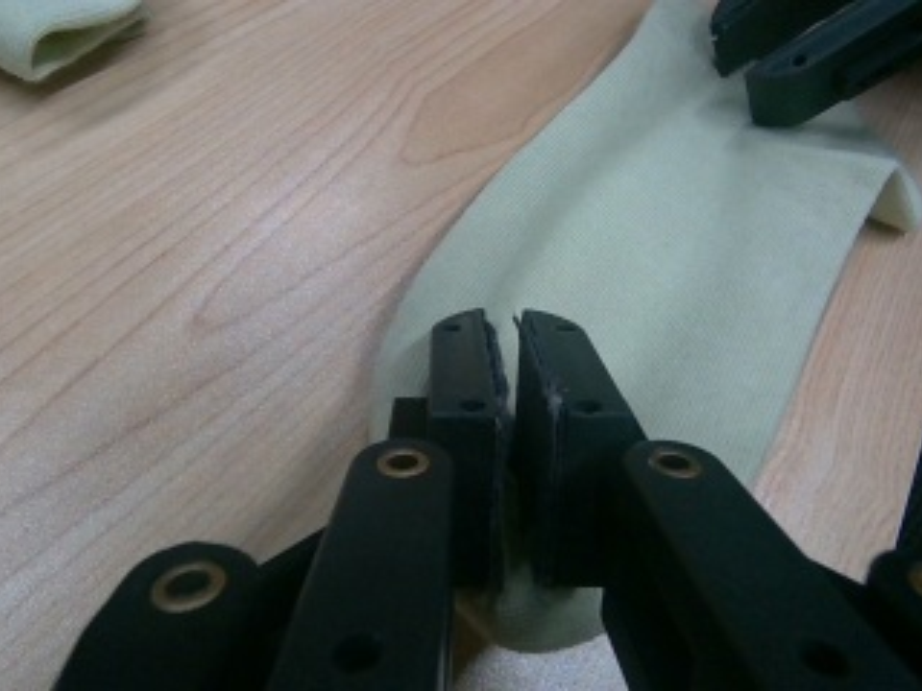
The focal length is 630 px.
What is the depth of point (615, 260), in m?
0.128
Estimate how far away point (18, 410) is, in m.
0.096
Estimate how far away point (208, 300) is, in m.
0.112
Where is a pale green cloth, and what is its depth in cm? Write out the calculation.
Position in the image: (661, 226)
Opposite edges: (488, 189), (790, 391)
Size in pixels = √((790 - 488)² + (391 - 189)²) = 363 px
Actual size ≈ 7.5 cm
Depth = focal length · actual size / size in pixels = 630 · 7.5 / 363 = 13.0 cm
